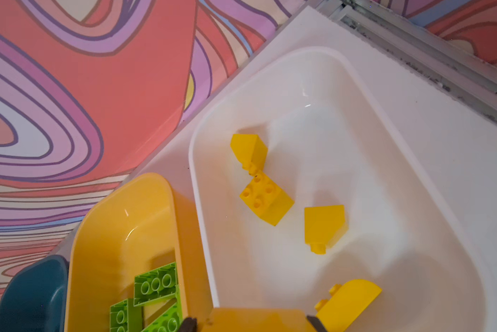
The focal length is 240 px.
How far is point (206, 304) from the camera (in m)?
0.22
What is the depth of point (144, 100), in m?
0.35
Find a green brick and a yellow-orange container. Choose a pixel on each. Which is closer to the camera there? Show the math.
Green brick: pixel (156, 286), depth ≈ 27.2 cm
Yellow-orange container: pixel (137, 231), depth ≈ 33.3 cm
Depths: 27.2 < 33.3
Closer to the camera: green brick
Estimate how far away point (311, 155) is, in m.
0.25
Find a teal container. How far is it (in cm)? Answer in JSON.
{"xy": [31, 308], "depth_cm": 35.9}
